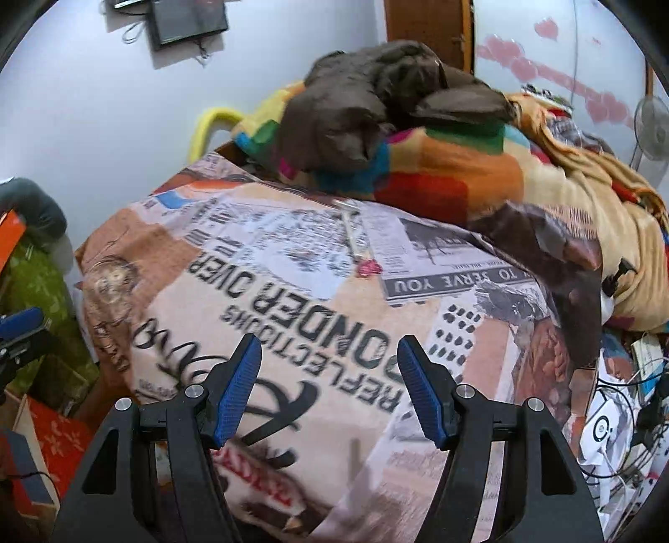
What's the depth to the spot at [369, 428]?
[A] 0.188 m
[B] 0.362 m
[A] 0.188 m
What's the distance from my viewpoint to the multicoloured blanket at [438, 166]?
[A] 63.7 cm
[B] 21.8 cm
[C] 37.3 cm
[C] 37.3 cm
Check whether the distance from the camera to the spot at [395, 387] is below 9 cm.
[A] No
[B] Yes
[A] No
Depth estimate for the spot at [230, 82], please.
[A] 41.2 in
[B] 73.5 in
[A] 41.2 in
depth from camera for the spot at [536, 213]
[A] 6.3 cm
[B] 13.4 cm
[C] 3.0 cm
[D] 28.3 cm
[D] 28.3 cm
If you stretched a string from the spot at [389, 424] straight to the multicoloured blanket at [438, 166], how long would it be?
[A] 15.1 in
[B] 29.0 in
[A] 15.1 in
